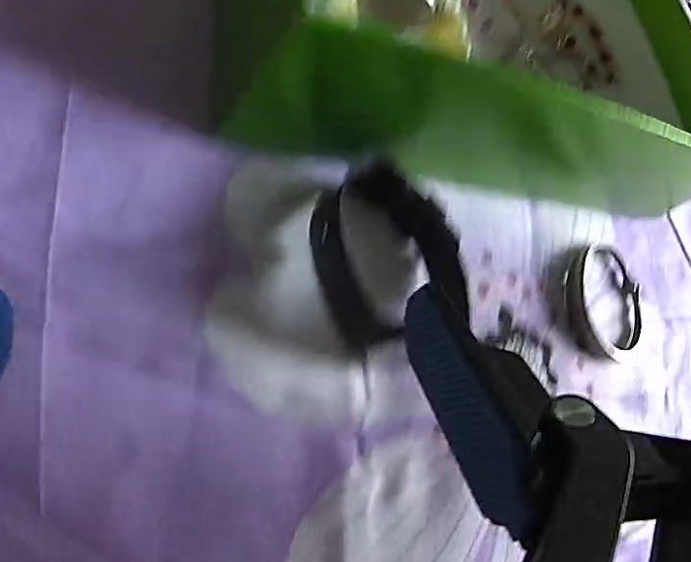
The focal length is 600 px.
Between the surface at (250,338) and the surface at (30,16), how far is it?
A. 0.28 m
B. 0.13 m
B. 0.13 m

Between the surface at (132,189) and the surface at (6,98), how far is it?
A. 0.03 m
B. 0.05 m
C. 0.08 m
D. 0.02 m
B. 0.05 m

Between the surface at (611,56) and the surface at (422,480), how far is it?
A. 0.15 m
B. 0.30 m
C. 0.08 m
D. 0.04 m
B. 0.30 m

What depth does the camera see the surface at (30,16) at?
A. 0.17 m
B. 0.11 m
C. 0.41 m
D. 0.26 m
A. 0.17 m

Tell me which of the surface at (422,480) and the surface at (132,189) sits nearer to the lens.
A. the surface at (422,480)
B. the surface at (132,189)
B. the surface at (132,189)

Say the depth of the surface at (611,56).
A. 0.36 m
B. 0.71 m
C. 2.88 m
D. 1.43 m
A. 0.36 m

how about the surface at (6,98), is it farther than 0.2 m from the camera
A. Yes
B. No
B. No

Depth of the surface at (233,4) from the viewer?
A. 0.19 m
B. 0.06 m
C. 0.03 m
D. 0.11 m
A. 0.19 m

